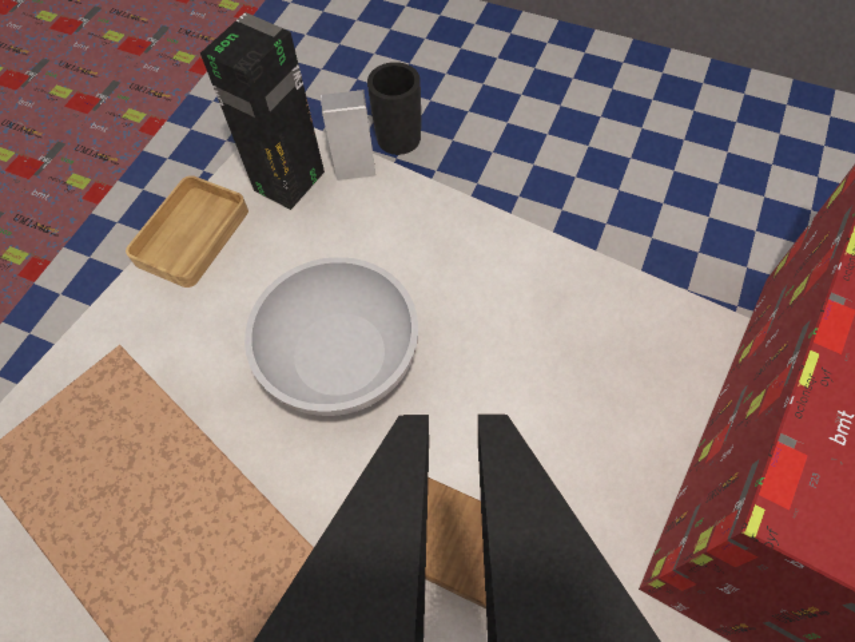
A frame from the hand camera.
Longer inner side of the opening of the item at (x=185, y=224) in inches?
2.7 inches.
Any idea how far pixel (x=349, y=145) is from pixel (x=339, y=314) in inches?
4.4 inches.
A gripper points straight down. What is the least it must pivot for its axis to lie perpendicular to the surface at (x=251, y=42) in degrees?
0°.
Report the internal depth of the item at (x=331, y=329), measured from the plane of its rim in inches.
1.2 inches.
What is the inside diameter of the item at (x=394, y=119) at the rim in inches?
1.1 inches.
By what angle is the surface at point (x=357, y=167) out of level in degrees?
90°.
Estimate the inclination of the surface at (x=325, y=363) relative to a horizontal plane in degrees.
0°.
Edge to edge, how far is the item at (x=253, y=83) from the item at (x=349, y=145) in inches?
0.3 inches.
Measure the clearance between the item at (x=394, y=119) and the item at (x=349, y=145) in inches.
0.4 inches.
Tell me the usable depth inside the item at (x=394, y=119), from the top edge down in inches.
1.8 inches.
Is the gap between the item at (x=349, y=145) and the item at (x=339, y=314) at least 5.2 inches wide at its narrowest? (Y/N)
N.
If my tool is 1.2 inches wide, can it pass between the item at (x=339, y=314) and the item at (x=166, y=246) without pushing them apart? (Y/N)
Y.
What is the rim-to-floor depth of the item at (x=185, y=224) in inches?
0.4 inches.
